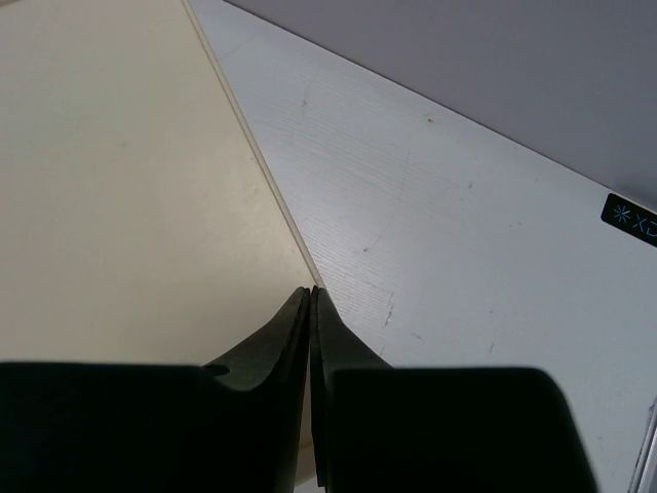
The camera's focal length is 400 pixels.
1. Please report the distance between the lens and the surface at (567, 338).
I'd estimate 15.7in.
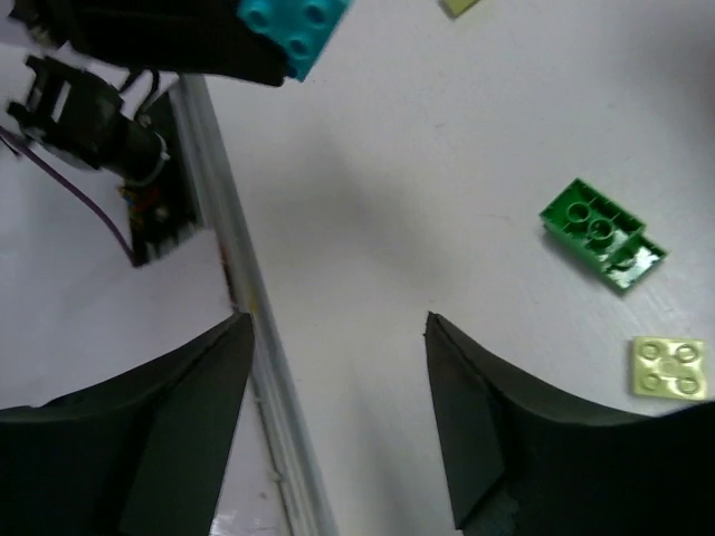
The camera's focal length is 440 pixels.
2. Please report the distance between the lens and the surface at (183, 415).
I'd estimate 3.6in.
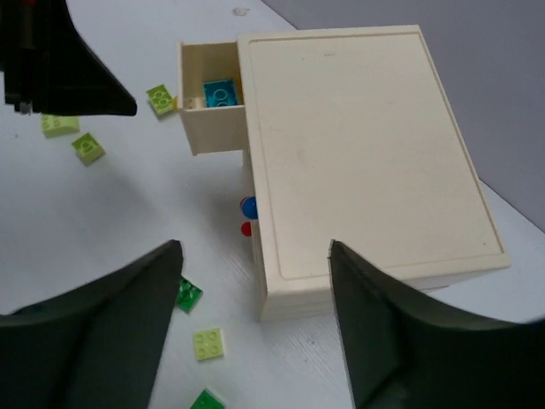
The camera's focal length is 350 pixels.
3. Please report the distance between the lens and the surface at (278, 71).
I'd estimate 11.5in.
